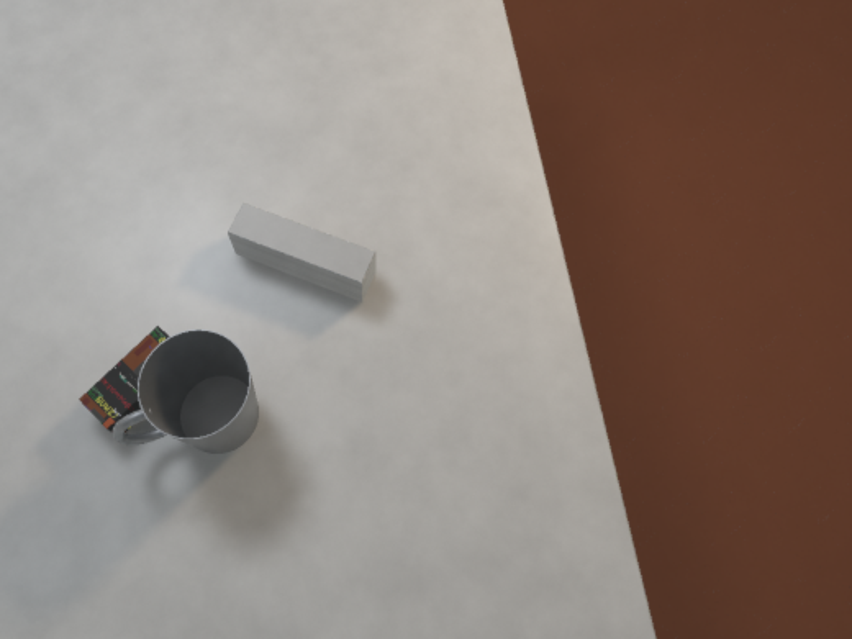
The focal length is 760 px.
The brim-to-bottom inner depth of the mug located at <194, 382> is 11.5 cm.
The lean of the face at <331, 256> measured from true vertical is 90 deg.
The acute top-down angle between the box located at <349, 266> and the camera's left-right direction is 21 deg.
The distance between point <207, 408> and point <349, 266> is 19.9 cm.
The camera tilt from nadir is 20 deg.
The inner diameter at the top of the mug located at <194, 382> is 9.4 cm.
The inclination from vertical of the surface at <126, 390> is 90 deg.
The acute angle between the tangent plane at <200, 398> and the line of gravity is 90 deg.
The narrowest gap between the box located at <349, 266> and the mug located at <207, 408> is 12.0 cm.
